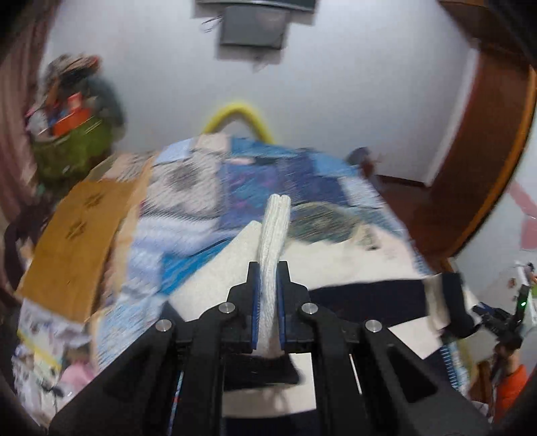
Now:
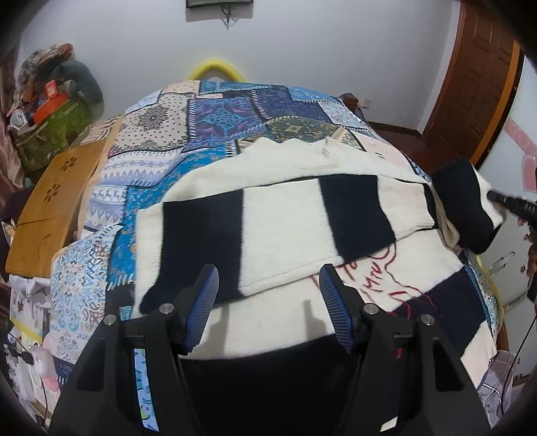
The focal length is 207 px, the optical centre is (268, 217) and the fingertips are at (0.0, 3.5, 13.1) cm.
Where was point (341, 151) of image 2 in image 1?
[360, 255]
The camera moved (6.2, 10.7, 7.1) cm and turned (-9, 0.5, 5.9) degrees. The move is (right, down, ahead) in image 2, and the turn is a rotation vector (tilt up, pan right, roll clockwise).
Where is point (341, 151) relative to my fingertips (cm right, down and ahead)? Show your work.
Same point in image 1: (360, 255)
Lens distortion: too large to triangulate
Depth ≈ 30.9 cm
Right of the camera ≈ 11.8 cm
Down from the camera ≈ -10.7 cm
From the fingertips = (right, down, depth) − fingertips = (11.8, -10.7, 30.9) − (0.0, 3.5, 13.1) = (11.8, -14.2, 17.8) cm
Between the fingers? no
